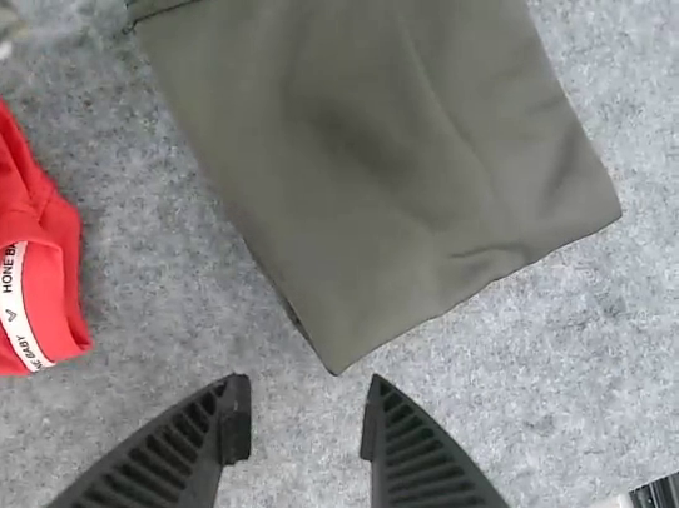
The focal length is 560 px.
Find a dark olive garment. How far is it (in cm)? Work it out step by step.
Pixel: (393, 149)
Edge pixels: (221, 195), (532, 24)
Span in the image = √((532 − 221)² + (195 − 24)²) = 355 px
Real span ≈ 15.9 cm
Depth = focal length × real span ÷ span in the image = 560 × 15.9 ÷ 355 = 25.1 cm
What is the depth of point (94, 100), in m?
0.24
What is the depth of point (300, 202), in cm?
23.5
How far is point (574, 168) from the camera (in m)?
0.25
